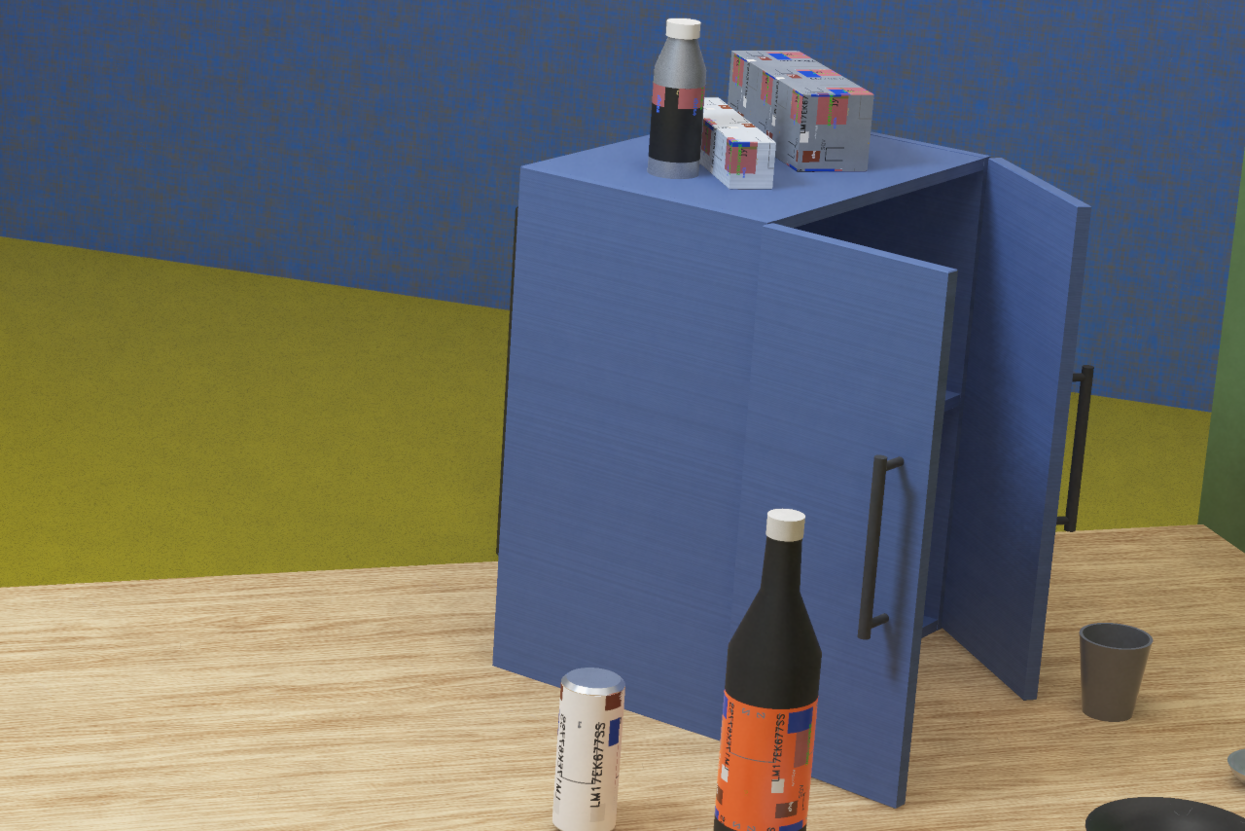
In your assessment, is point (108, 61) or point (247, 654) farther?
point (108, 61)

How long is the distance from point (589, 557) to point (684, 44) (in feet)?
1.545

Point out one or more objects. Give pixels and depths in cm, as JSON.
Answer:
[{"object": "box", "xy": [802, 109], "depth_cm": 288.5}, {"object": "cup", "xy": [1112, 669], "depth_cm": 293.3}]

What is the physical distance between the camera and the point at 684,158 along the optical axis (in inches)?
111.78

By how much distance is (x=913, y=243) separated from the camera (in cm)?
307.6

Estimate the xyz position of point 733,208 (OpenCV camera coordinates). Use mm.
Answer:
(96, -178, 2750)

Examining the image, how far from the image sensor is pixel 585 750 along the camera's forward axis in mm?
2611

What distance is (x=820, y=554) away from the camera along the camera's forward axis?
2729mm

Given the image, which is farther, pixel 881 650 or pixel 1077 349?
pixel 1077 349

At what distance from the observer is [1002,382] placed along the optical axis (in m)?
3.004

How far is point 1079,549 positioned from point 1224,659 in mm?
318

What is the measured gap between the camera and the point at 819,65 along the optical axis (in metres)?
3.014

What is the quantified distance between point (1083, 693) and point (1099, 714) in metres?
0.026

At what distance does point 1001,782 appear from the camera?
280.5cm

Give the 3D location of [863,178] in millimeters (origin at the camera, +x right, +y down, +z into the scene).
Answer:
(219, -215, 2895)

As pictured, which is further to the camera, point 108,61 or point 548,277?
point 108,61

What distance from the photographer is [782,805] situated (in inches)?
101.06

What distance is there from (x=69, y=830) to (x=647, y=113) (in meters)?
3.788
